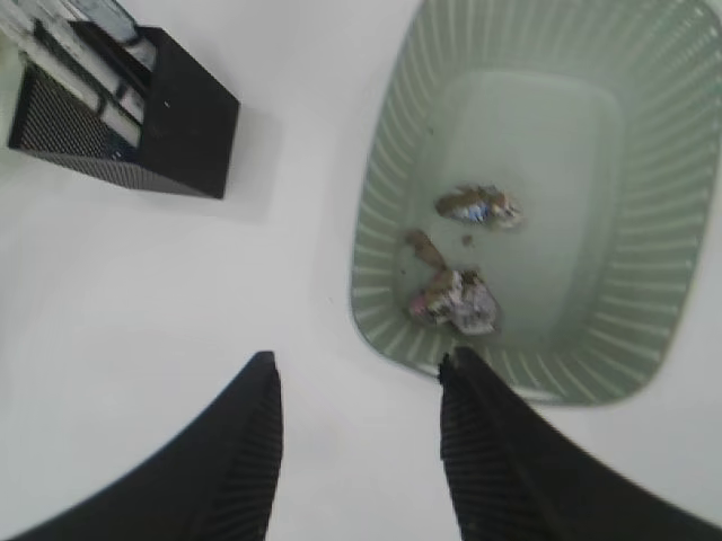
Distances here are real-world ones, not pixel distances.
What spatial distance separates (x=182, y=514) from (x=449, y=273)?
28.6cm

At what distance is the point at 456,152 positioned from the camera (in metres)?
0.354

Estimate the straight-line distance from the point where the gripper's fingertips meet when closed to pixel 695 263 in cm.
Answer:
20.6

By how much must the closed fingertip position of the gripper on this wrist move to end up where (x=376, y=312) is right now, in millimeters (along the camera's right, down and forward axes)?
(8, 9, 180)

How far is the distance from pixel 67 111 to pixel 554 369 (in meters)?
0.305

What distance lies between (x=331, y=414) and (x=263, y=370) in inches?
10.24

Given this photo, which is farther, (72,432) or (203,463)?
(72,432)

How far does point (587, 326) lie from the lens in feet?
1.068

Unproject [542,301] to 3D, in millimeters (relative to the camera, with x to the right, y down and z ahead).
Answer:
(109, 32, 339)

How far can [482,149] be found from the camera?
35.2 centimetres

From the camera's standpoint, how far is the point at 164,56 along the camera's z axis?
0.275 m

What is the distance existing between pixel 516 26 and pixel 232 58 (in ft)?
0.620

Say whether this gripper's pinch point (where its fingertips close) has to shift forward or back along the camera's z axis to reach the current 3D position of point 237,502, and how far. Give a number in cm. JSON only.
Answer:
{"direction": "back", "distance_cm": 3.9}

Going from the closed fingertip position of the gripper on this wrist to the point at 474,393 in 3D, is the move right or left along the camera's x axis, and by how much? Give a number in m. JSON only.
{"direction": "right", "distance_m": 0.020}

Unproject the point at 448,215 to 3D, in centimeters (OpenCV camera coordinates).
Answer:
(5.3, -2.1, 34.8)

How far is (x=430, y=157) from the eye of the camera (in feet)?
1.167

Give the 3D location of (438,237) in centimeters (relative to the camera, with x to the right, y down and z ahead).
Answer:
(4.7, -0.7, 35.2)

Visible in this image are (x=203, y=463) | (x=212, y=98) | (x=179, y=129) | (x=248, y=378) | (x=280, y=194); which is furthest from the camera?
(x=280, y=194)

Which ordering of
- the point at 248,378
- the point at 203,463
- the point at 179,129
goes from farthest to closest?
the point at 179,129 > the point at 248,378 > the point at 203,463

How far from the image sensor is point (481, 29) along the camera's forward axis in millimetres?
318

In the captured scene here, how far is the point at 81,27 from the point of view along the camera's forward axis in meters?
0.279

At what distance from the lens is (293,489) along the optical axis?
350mm

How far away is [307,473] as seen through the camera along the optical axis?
350 millimetres

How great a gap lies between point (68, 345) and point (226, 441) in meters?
0.349

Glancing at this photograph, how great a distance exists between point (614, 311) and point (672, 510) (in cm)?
26.2

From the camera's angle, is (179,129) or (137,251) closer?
(179,129)

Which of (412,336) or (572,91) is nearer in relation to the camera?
(412,336)
